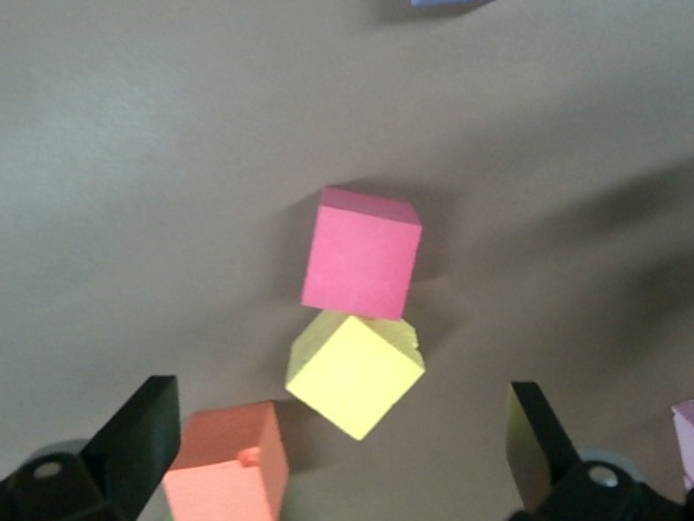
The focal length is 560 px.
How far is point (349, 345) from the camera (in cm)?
33.3
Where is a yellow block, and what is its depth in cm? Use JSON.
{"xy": [354, 364], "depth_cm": 33.5}
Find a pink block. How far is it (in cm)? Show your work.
Location: (367, 235)
Endpoints: (311, 245), (413, 264)
Apparent span = sqrt((413 - 311)**2 + (264 - 245)**2) = 104 px
True span ~ 6.0 cm
Depth = focal length * true span / apparent span = 560 * 6.0 / 104 = 32.3 cm
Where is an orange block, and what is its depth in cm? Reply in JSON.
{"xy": [225, 479], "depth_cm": 34.4}
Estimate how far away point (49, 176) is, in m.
0.36
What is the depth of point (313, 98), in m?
0.36
